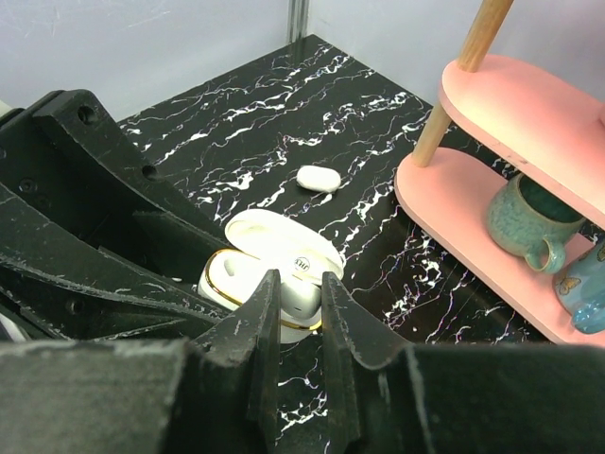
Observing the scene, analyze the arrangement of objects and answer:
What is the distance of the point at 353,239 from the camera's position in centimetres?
53.0

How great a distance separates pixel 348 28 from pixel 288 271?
76.3 cm

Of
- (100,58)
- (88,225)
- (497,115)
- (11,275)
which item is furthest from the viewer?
(100,58)

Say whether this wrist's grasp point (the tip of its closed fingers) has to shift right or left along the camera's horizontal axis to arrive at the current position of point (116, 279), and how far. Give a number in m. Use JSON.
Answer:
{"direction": "left", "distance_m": 0.067}

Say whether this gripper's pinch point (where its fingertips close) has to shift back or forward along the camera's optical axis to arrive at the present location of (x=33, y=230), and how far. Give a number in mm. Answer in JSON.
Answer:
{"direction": "back", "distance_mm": 27}

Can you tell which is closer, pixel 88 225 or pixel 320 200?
pixel 88 225

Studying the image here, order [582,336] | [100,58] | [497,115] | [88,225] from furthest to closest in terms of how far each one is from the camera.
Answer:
[100,58] > [582,336] > [497,115] > [88,225]

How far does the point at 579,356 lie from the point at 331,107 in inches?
27.77

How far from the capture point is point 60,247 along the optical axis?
0.414 ft

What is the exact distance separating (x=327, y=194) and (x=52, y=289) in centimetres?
46.0

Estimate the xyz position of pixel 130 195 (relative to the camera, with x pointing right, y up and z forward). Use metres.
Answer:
(-0.074, 0.015, 0.155)

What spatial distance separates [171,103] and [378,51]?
42.2cm

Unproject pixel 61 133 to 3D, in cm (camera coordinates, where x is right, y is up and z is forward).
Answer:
(-9.2, 3.7, 13.8)

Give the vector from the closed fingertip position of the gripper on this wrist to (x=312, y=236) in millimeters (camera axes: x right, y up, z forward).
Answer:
(4, 17, 7)

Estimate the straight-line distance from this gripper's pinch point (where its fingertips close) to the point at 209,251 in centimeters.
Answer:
4.5

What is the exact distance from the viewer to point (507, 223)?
472mm

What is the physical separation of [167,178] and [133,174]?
0.428 m

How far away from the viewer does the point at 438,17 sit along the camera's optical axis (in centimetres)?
62.7

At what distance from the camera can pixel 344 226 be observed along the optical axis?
54.2 cm

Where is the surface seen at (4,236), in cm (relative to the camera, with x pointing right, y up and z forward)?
(-9.5, -0.2, 11.5)

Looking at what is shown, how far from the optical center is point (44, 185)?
142 millimetres

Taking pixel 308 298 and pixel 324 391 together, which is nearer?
pixel 308 298

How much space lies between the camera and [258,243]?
0.155 meters

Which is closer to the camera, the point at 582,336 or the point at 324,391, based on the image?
the point at 324,391

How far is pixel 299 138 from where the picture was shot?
25.09 inches

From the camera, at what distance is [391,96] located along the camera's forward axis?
734 millimetres

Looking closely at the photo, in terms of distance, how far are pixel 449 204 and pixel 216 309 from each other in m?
0.477
